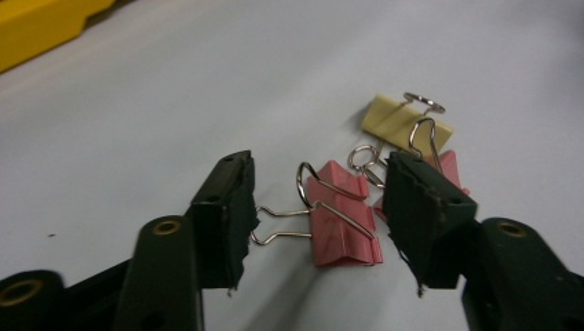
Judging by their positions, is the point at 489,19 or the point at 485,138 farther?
the point at 489,19

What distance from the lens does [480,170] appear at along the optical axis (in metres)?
0.161

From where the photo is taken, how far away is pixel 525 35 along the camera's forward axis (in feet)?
0.748

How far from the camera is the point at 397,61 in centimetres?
19.6

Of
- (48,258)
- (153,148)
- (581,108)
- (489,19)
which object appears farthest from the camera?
(489,19)

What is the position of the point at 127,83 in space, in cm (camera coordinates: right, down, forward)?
(-9.0, -4.5, 16.4)

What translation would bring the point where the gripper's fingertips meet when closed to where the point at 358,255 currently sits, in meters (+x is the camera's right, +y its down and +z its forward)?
(0.017, 0.030, 0.007)

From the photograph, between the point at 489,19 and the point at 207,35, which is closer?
the point at 207,35

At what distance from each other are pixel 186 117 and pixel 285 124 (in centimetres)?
5.2

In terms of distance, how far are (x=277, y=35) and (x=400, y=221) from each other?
0.506 feet

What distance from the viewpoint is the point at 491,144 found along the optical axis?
17.1cm

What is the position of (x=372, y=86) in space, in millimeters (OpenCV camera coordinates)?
(50, -49, 183)

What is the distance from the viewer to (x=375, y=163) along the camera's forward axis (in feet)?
0.504

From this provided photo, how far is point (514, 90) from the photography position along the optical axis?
0.642ft

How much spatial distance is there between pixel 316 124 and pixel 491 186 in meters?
0.098

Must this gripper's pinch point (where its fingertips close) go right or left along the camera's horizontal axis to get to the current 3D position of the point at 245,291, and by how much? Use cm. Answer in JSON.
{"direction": "left", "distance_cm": 2.9}

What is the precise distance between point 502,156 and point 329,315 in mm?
132

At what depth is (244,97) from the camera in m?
0.168

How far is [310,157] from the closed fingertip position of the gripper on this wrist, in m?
0.041

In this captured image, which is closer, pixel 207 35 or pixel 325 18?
pixel 207 35

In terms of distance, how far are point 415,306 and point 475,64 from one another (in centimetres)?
17.0

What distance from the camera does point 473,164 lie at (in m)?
0.162

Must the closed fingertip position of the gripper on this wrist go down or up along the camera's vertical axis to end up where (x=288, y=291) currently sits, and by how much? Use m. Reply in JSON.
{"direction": "down", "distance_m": 0.045}

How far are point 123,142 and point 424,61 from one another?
7.50 inches

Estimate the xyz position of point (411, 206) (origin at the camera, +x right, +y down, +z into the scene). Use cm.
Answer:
(3.4, 1.1, 8.3)

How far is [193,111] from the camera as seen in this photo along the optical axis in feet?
0.523

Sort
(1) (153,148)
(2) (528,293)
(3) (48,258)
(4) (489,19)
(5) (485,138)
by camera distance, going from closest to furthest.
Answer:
1. (2) (528,293)
2. (3) (48,258)
3. (1) (153,148)
4. (5) (485,138)
5. (4) (489,19)
